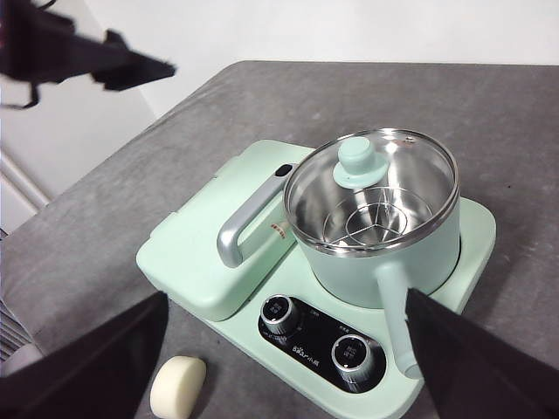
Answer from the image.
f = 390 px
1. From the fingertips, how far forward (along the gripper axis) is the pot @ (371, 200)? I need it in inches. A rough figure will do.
Close to 10 in.
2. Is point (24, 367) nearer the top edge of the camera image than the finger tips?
No.
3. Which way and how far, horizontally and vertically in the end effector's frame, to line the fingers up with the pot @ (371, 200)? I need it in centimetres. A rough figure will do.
Go 8 cm to the right and 6 cm down.
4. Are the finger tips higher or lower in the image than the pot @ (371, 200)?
The finger tips are lower in the image.
